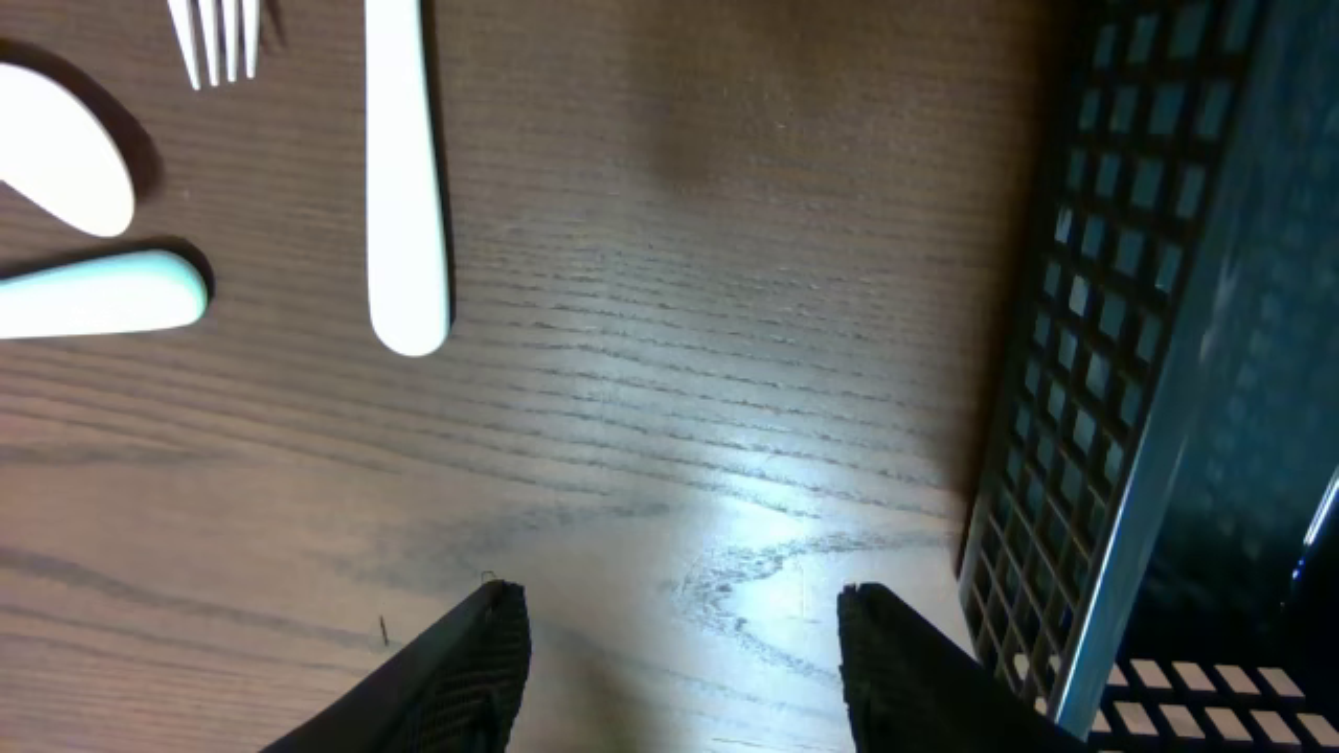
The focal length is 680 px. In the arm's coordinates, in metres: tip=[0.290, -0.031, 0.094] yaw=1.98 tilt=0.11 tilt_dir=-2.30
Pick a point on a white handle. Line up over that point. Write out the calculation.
White handle: pixel (137, 291)
Going straight down, the gripper lands at: (689, 365)
Gap right in the picture ≈ -0.156 m
Gap up in the picture ≈ 0.021 m
Picture right, in the arm's axes = (cos(yaw), sin(yaw)) = (cos(1.98), sin(1.98)) = (-0.398, 0.917)
Picture up, in the arm's axes = (-sin(yaw), cos(yaw)) = (-0.917, -0.398)
Move = gap right × picture right + gap up × picture up = -0.156 × (-0.398, 0.917) + 0.021 × (-0.917, -0.398) = (0.043, -0.151) m
Target = tip + move = (0.290, -0.031) + (0.043, -0.151) = (0.333, -0.182) m
Length of the move = √(0.043² + (-0.151)²) = 0.157 m
Lined up to begin with (within 0.02 m)? 0.157 ≥ 0.02, so no
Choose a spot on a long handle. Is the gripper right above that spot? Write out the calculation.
Long handle: pixel (406, 237)
Going straight down, the gripper lands at: (689, 365)
Gap right in the picture ≈ -0.076 m
Gap up in the picture ≈ 0.036 m
Picture right, in the arm's axes = (cos(yaw), sin(yaw)) = (cos(1.98), sin(1.98)) = (-0.398, 0.917)
Picture up, in the arm's axes = (-sin(yaw), cos(yaw)) = (-0.917, -0.398)
Move = gap right × picture right + gap up × picture up = -0.076 × (-0.398, 0.917) + 0.036 × (-0.917, -0.398) = (-0.003, -0.084) m
Target = tip + move = (0.290, -0.031) + (-0.003, -0.084) = (0.287, -0.115) m
Length of the move = √((-0.003)² + (-0.084)²) = 0.084 m
Lined up (within 0.02 m)? 0.084 ≥ 0.02, so no
